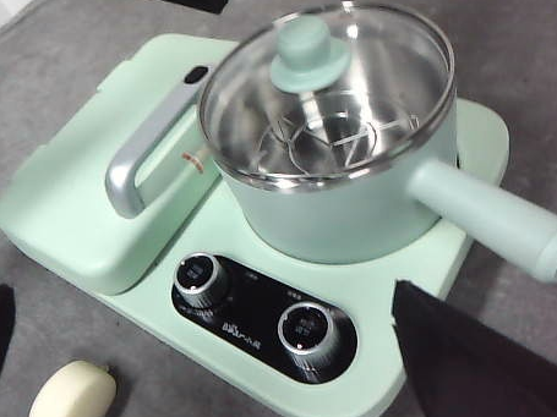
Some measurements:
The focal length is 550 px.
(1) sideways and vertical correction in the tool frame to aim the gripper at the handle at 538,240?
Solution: 6.0in right; 2.0in down
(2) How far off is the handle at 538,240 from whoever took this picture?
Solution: 10.1in
